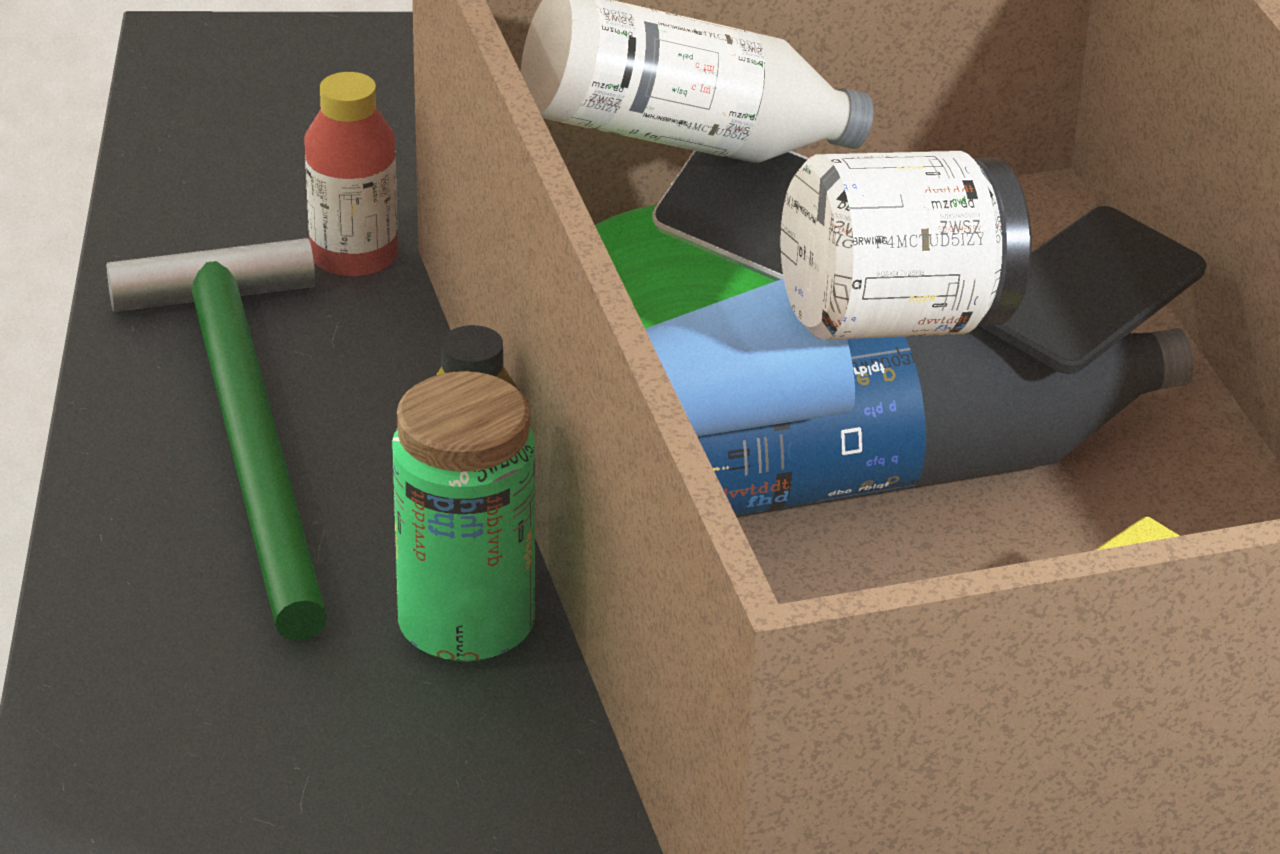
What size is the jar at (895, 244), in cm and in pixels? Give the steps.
Actual span ≈ 11.7 cm
Endpoints: (781, 248), (1031, 241)
Span in the image = sqrt((1031 - 781)^2 + (248 - 241)^2) = 250 px
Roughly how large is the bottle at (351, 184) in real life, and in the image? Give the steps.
Actual span ≈ 11.4 cm
Endpoints: (347, 72), (355, 275)
Span in the image = sqrt((355 - 347)^2 + (275 - 72)^2) = 203 px
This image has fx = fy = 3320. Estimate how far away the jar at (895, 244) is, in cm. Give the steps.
Depth = focal length * actual span / span in the image = 3320 * 11.7 / 250 = 155.4 cm
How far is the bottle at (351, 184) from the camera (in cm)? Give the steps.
Depth = focal length * actual span / span in the image = 3320 * 11.4 / 203 = 186.4 cm
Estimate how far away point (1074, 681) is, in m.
1.332
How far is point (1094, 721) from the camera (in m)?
1.349
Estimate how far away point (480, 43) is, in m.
1.611
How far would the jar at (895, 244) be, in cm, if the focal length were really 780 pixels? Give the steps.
Depth = focal length * actual span / span in the image = 780 * 11.7 / 250 = 36.5 cm
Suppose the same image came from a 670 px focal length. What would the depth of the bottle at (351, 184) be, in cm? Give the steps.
Depth = focal length * actual span / span in the image = 670 * 11.4 / 203 = 37.6 cm
